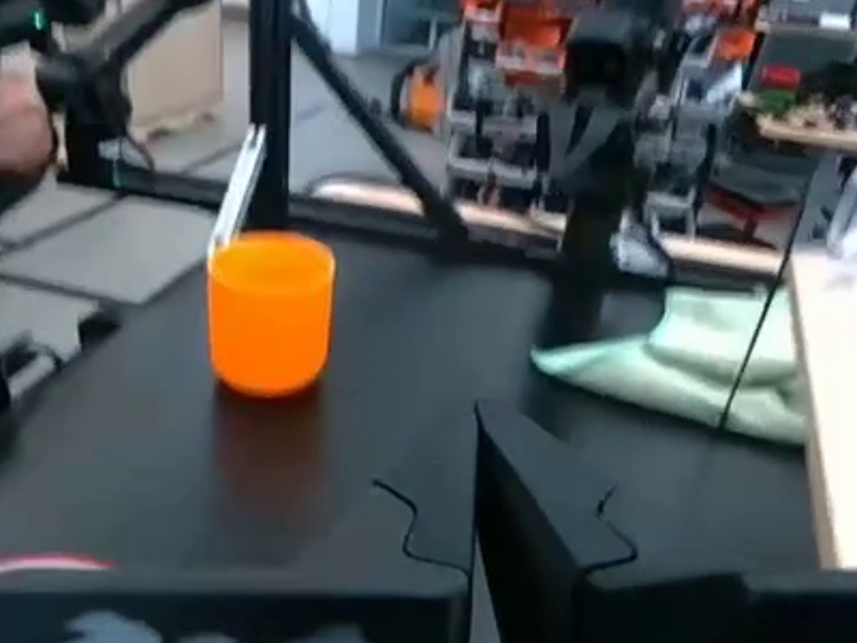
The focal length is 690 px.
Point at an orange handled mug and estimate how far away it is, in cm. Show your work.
Position in the image: (274, 268)
Edges: (271, 231), (271, 396)
Size in pixels = 396 - 231 = 165 px
True size ≈ 12.1 cm
Depth = focal length × true size / size in pixels = 690 × 12.1 / 165 = 50.6 cm
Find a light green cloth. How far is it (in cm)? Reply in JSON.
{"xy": [667, 368], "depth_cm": 53.8}
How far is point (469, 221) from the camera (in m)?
0.777
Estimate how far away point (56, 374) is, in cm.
48.7
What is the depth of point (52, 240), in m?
2.802
